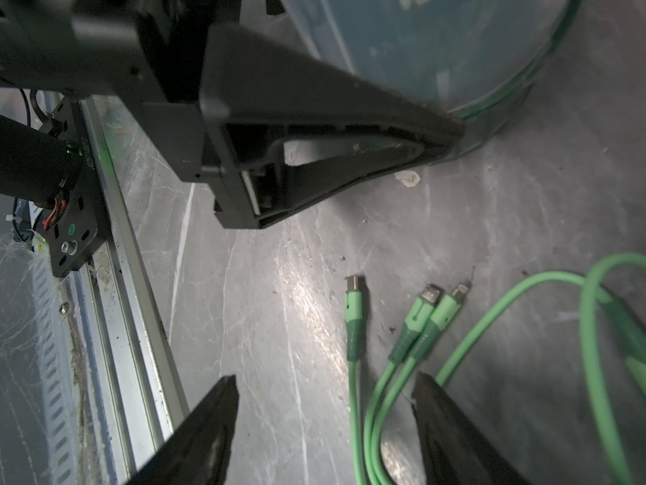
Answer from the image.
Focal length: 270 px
### Camera distance of point x=504, y=172?
About 0.128 metres.

### What's the z-distance of point x=638, y=370 from the camera?
About 0.101 metres.

### Tell me whether point x=201, y=275 is closer to the camera than point x=456, y=460.
Nope.

### Ranking point x=239, y=329 and point x=94, y=319 by distance from the camera, which comes out farther?
Point x=94, y=319.

### What is the direct line distance between point x=287, y=239 and point x=504, y=172?
About 0.117 metres.

